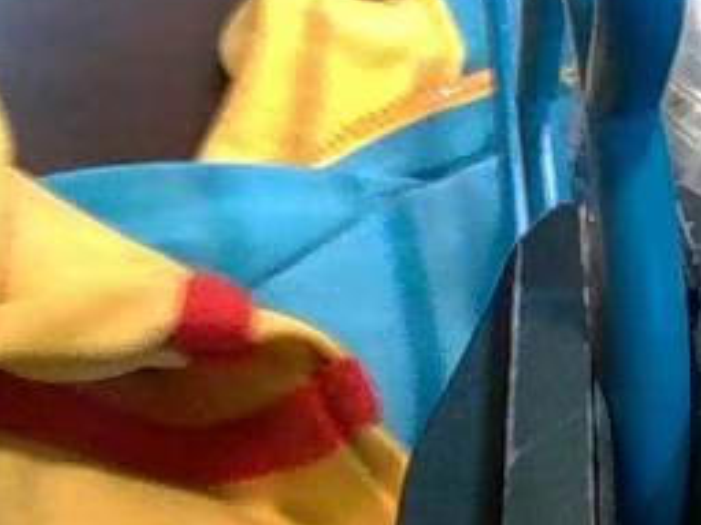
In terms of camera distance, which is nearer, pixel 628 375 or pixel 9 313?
pixel 628 375

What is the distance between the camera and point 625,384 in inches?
2.97

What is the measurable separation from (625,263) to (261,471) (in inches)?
4.49

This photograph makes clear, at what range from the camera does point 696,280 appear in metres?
0.084

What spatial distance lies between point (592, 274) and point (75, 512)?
10.6 centimetres

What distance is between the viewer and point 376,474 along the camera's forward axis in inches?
7.38

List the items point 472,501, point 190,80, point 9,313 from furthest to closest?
1. point 190,80
2. point 9,313
3. point 472,501

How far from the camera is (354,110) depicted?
0.293 meters

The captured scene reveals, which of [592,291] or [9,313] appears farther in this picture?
[9,313]

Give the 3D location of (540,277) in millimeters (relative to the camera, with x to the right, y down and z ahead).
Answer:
(14, 1, 85)

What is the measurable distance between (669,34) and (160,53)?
0.247 metres

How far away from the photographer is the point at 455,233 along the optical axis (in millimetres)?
248

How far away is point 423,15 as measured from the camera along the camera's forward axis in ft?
1.087

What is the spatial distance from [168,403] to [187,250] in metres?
0.063

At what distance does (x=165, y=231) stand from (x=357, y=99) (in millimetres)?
79

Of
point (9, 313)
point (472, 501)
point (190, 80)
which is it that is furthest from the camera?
point (190, 80)

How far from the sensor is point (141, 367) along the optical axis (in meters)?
0.169

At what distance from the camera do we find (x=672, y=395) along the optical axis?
0.246 feet

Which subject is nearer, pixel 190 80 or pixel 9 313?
pixel 9 313

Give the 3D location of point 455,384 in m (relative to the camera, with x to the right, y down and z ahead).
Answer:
(0.007, 0.008, 0.080)

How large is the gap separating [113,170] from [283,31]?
0.254 ft

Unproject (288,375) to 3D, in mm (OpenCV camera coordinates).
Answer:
(-9, 17, 175)

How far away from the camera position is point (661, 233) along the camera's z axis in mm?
77
